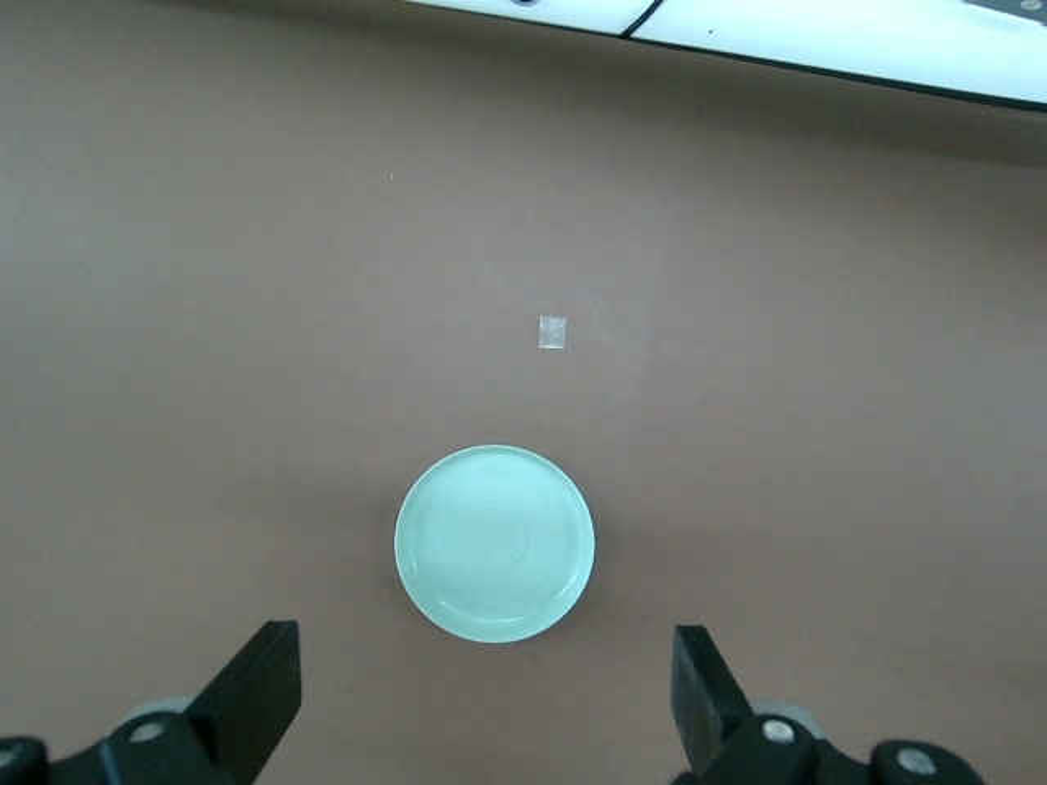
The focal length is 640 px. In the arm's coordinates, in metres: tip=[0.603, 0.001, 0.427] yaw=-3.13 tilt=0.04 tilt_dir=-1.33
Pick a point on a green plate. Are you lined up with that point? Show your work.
Green plate: pixel (496, 543)
Where the gripper would land: (523, 444)
Offset right in the image: about -0.027 m
Offset up in the image: about -0.093 m
Image right, in the arm's axes = (cos(yaw), sin(yaw)) = (cos(-3.13), sin(-3.13)) = (-1.000, -0.012)
Image up, in the arm's axes = (-sin(yaw), cos(yaw)) = (0.012, -1.000)
Move = offset right * image right + offset up * image up = -0.027 * (-1.000, -0.012) + (-0.093) * (0.012, -1.000) = (0.026, 0.093) m
Target = tip + move = (0.603, 0.001) + (0.026, 0.093) = (0.629, 0.094) m
Distance to move = sqrt(0.026^2 + 0.093^2) = 0.097 m
Lined up (within 0.02 m)? 0.097 >= 0.02, so no
